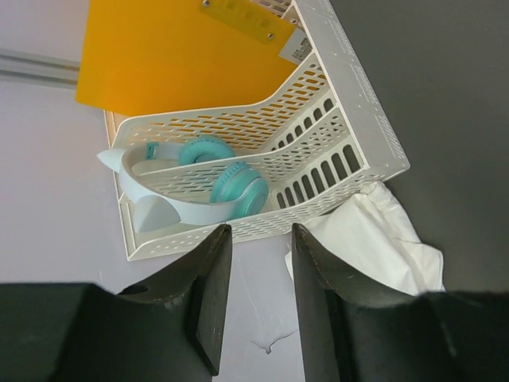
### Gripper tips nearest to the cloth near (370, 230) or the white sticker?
The cloth.

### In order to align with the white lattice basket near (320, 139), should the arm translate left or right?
Right.

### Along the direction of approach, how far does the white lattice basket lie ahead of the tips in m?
About 0.249 m.

